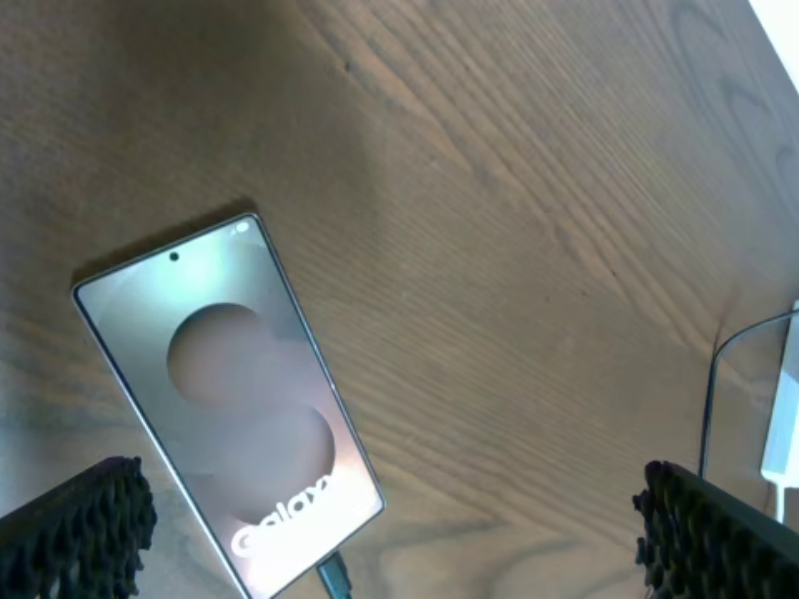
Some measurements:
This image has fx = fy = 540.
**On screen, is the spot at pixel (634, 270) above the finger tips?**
Yes

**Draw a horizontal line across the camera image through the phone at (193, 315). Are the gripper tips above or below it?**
Below

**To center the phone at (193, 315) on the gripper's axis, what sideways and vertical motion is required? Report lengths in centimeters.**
8.6 centimeters left, then 3.0 centimeters down

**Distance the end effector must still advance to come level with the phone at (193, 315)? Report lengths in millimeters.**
Approximately 124 millimeters

